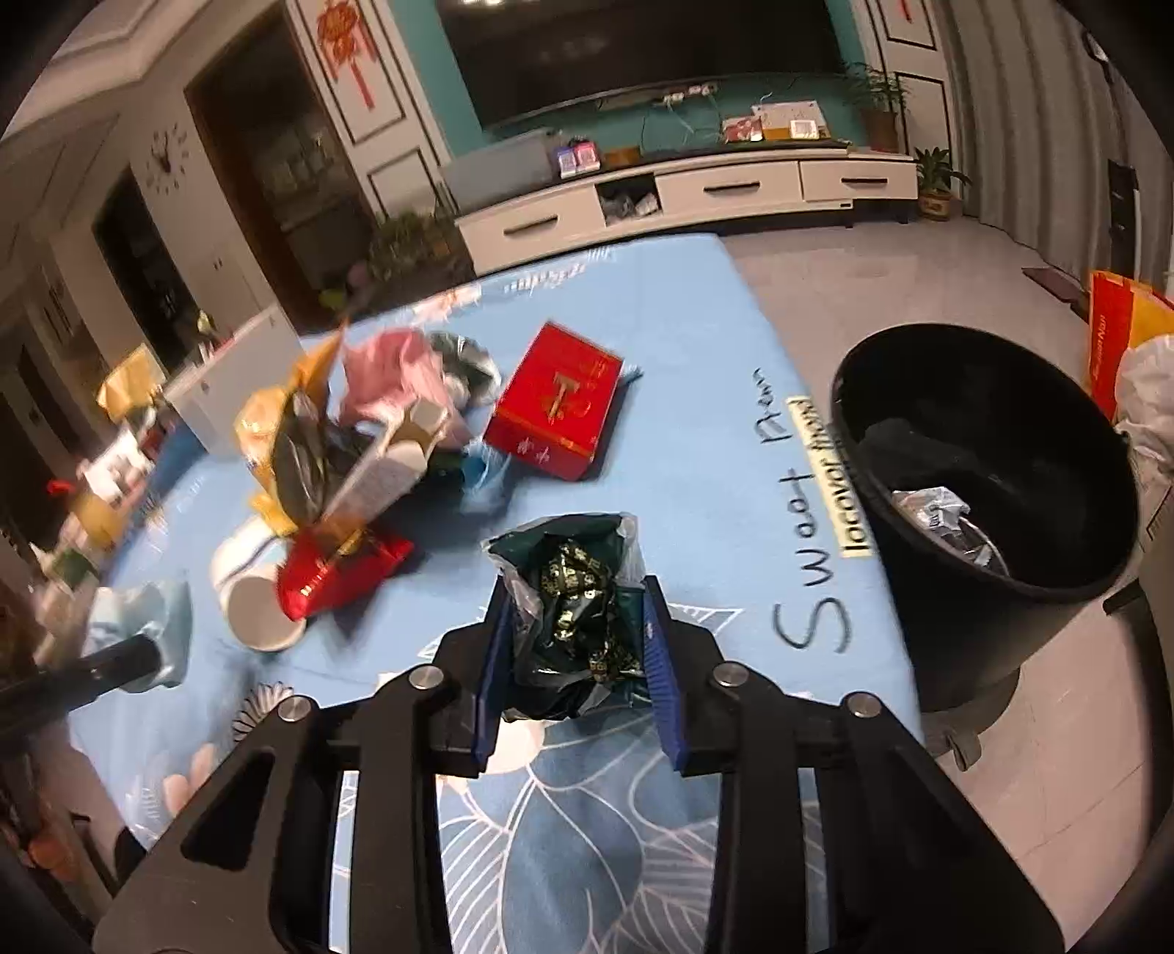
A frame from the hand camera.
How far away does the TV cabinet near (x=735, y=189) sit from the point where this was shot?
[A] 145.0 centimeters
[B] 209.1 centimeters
A

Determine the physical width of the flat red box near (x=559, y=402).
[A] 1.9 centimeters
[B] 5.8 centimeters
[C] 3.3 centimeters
B

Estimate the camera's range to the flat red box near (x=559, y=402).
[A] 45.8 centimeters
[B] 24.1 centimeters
B

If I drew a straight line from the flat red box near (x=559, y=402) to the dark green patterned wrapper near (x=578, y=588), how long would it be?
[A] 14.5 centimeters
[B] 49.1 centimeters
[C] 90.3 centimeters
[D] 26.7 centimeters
A

